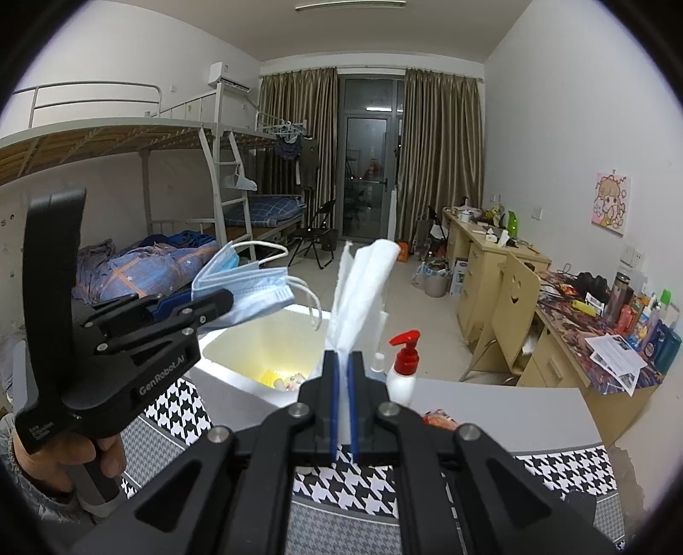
Q1. How far is the bottle at (404, 376) from me, looking through this camera? [meters]
A1. 0.29

Q2. Answer this for the image: point (363, 78) closer to the camera than the box at (239, 342)? Return a boolean.
A2. false

Q3. Based on this photo, what's the distance between point (321, 136) and the cloth at (384, 478)? [meters]
A3. 3.89

Q4. How far is point (488, 218) from me, looking through this camera? [meters]
A4. 2.43

Q5. Along the viewing direction, how far away is point (406, 232)? [meters]
A5. 3.58

